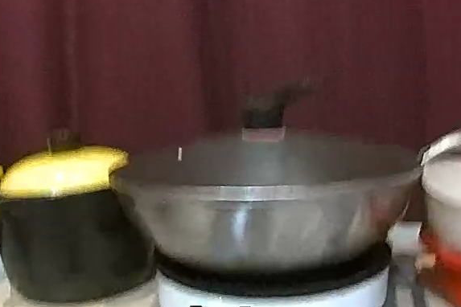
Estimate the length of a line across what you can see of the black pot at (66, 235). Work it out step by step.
True size ≈ 18.6 cm
Opposite edges: (51, 152), (88, 300)
Apparent size = sqrt((88 - 51)^2 + (300 - 152)^2) = 153 px
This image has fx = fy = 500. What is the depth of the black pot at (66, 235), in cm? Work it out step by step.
Depth = focal length * true size / apparent size = 500 * 18.6 / 153 = 60.8 cm
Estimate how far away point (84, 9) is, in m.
0.92
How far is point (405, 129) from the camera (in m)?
0.80
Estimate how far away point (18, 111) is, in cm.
97.1
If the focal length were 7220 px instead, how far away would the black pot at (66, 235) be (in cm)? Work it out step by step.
Depth = focal length * true size / apparent size = 7220 * 18.6 / 153 = 877.7 cm
